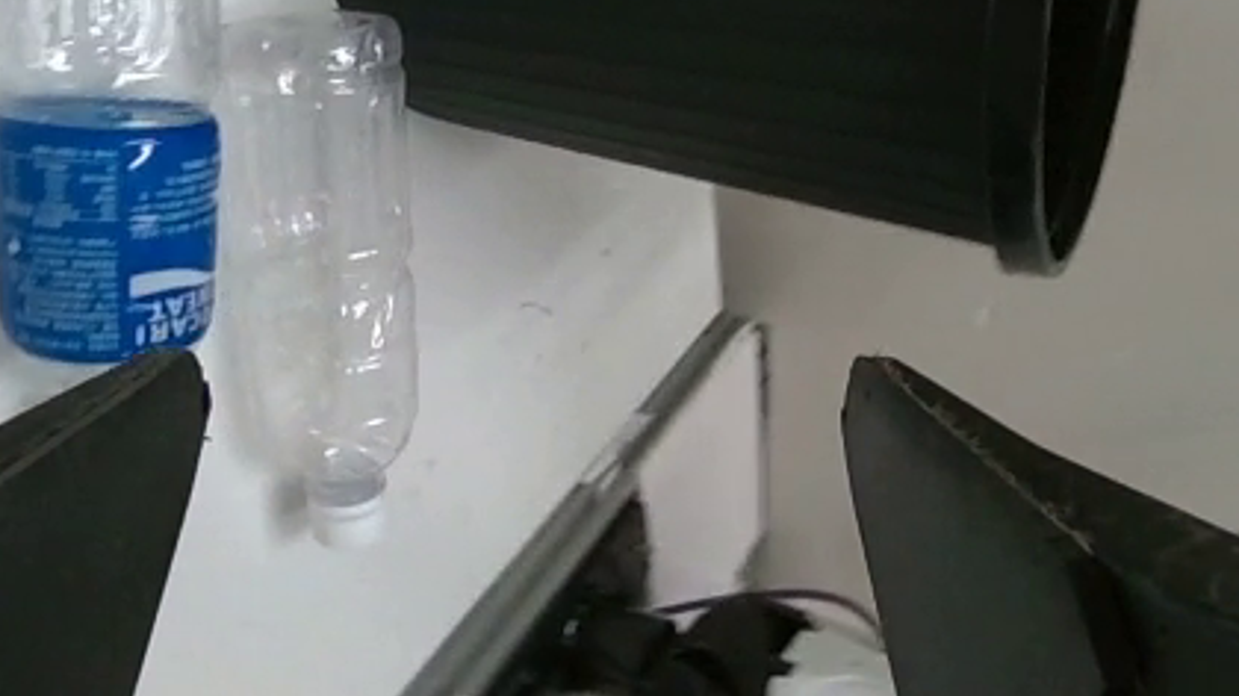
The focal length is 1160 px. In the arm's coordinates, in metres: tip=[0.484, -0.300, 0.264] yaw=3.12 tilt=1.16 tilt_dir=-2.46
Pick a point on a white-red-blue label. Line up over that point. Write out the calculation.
White-red-blue label: pixel (104, 184)
Where the gripper would land: left of the picture
Offset right in the picture ≈ 0.087 m
Offset up in the picture ≈ -0.008 m
Picture right, in the arm's axes = (cos(yaw), sin(yaw)) = (cos(3.12), sin(3.12)) = (-1.000, 0.022)
Picture up, in the arm's axes = (-sin(yaw), cos(yaw)) = (-0.022, -1.000)
Move = offset right * picture right + offset up * picture up = 0.087 * (-1.000, 0.022) + (-0.008) * (-0.022, -1.000) = (-0.087, 0.010) m
Goal = tip + move = (0.484, -0.300) + (-0.087, 0.010) = (0.397, -0.290) m
Length of the move = sqrt((-0.087)^2 + 0.010^2) = 0.088 m
Lined up before the move (within 0.02 m)? 0.088 >= 0.02, so no
